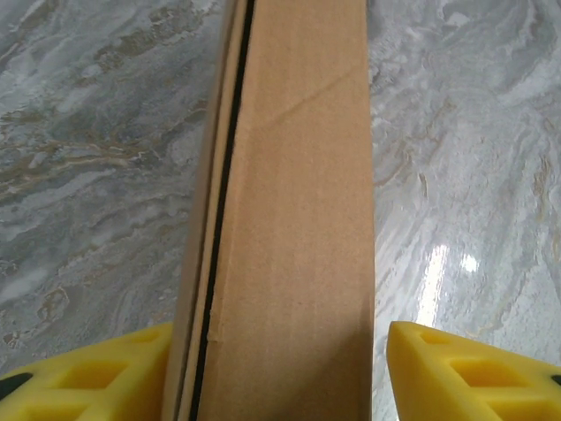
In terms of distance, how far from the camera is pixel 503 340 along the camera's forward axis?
268mm

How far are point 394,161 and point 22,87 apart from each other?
0.33m

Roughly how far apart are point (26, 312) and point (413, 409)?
252 millimetres

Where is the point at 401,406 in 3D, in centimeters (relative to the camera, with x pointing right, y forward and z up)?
(3.0, 8.4, -4.8)

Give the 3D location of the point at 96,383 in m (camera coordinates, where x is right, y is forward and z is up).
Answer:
(-0.038, 0.072, -0.036)

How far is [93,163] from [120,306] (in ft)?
0.38

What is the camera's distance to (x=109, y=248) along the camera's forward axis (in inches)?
9.92

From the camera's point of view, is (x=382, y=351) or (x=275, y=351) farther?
(x=382, y=351)

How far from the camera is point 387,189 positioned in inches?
11.96

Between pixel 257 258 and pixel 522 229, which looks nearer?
pixel 257 258

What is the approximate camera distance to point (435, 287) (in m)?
0.28

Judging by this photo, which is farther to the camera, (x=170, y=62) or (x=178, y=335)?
(x=170, y=62)

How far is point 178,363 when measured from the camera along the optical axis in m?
0.07

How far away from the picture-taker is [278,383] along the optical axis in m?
0.07

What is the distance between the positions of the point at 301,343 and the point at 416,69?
0.36 metres

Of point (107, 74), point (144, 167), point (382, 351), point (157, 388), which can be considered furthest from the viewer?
point (107, 74)

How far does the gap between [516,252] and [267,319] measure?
0.30 metres

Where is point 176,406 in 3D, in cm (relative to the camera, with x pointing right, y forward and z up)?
(-2.1, 6.9, -3.9)

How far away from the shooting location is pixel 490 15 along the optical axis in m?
0.42

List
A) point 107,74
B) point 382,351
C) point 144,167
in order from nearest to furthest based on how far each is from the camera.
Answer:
point 382,351
point 144,167
point 107,74

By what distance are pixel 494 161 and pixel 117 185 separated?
0.34 m

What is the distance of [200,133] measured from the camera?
0.30m

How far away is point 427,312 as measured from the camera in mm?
268
